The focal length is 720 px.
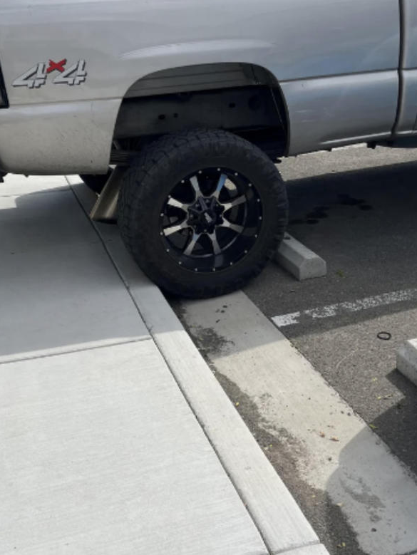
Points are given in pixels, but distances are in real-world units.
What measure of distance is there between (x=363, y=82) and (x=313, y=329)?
1432mm

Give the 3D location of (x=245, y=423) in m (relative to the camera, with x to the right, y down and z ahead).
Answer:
(0.15, 0.58, 2.93)

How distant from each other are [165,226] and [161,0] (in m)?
1.16

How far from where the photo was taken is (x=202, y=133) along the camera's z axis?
3.78m

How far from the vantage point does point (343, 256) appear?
14.9 feet

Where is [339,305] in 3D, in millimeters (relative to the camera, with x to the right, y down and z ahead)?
(704, 150, 3921)

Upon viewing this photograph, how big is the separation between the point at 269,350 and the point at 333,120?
139 centimetres

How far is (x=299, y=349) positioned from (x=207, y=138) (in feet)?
3.87

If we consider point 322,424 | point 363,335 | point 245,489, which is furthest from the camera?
point 363,335

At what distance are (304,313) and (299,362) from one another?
496mm

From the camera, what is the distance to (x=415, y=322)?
3712 millimetres

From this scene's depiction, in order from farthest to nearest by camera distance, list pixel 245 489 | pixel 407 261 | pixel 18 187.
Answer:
pixel 18 187 → pixel 407 261 → pixel 245 489

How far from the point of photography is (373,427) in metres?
2.94

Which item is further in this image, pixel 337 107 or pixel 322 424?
pixel 337 107

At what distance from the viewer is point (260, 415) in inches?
120

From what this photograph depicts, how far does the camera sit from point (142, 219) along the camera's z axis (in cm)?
371

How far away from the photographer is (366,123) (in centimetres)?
413

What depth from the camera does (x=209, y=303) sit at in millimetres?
4030

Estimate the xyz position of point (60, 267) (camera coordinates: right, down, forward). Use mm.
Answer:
(-870, -59, 4244)

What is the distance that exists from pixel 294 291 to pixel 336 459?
1462 millimetres

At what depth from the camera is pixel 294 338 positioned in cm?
363

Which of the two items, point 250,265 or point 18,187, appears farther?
point 18,187

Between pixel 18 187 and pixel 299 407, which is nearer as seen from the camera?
pixel 299 407
